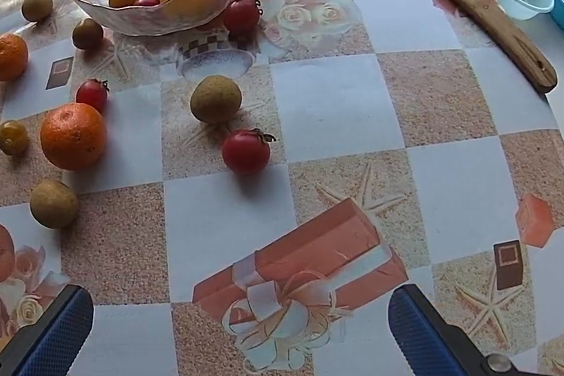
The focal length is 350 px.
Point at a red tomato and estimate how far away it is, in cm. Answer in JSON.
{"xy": [246, 150], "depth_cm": 16.4}
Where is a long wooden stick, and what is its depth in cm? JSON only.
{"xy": [478, 2], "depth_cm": 18.1}
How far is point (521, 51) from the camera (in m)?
0.168
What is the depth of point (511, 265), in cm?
14.6
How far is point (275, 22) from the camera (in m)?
0.205
